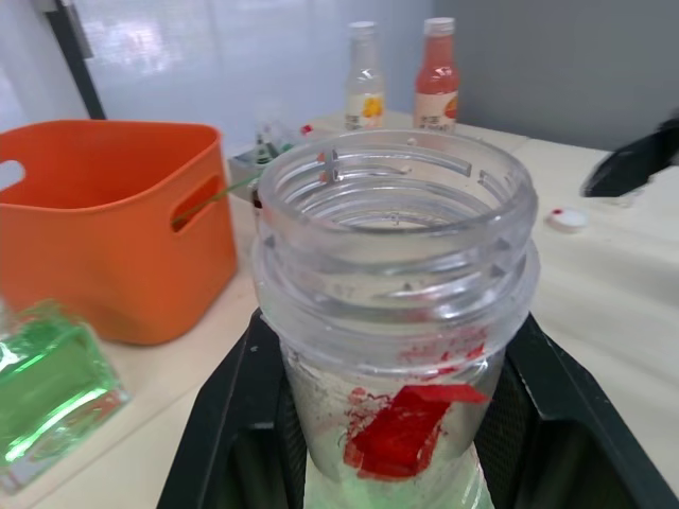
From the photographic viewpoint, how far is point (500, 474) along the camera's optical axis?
6.6cm

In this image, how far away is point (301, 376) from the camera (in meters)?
0.061

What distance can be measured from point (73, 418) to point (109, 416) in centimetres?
2.9

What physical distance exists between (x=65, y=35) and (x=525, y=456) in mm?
761

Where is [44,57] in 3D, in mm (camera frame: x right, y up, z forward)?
(-428, 286, 599)

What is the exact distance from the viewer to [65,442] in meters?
0.294

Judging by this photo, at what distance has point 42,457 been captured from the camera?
28.4 cm

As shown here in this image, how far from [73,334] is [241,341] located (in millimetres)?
279

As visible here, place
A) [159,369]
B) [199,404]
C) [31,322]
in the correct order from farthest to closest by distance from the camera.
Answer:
[159,369] > [31,322] > [199,404]

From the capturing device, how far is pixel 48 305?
0.298m

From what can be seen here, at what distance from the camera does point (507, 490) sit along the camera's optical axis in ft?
0.213

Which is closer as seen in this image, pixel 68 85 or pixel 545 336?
pixel 545 336

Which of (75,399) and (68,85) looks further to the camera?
(68,85)

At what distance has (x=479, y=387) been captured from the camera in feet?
0.200

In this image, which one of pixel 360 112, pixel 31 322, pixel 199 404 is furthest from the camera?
pixel 360 112

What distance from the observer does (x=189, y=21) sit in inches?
29.55

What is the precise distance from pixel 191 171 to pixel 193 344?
0.510 feet

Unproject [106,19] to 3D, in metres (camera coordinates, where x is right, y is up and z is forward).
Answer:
(-0.366, 0.372, 0.651)

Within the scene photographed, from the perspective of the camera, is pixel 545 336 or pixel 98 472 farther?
pixel 98 472

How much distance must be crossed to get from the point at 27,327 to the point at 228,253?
0.590ft

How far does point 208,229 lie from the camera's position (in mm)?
375

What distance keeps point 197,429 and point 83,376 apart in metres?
0.299

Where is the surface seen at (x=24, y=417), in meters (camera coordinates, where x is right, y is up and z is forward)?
(-0.204, -0.106, 0.269)
